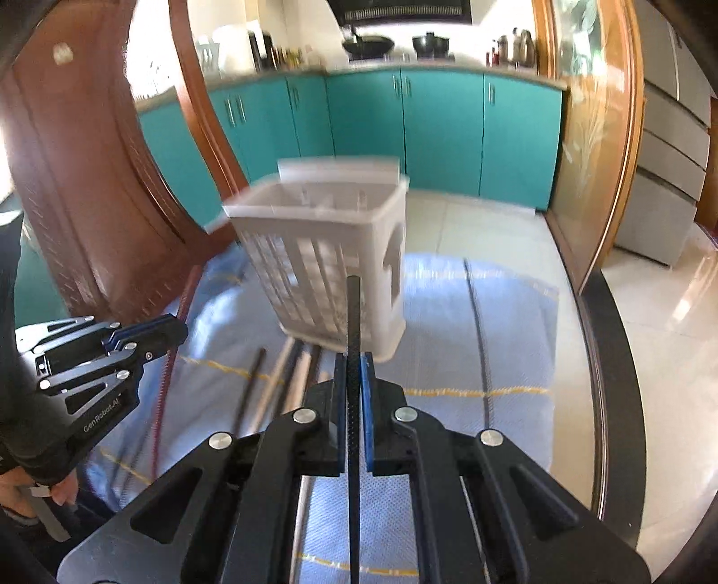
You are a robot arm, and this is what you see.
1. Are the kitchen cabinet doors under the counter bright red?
No, they aren't
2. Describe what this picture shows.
A gripper holds a dark stick above a table with a blue cloth, several more sticks and a white slotted container, with a teal-cabineted kitchen behind.
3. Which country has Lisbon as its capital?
Portugal
4. At what distance from the camera does the point at 367,280 appear? (in inches) Answer in a sentence.
The distance between the lens and the point at 367,280 is 7.4 in.
5. If I'm looking through this camera, how far away is the black chopstick seen at 353,315? (in inches) Answer in a sentence.
The distance between the lens and the black chopstick seen at 353,315 is 5.0 in.
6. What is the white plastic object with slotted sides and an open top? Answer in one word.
Basket
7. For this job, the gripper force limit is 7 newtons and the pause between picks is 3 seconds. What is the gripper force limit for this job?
7 newtons
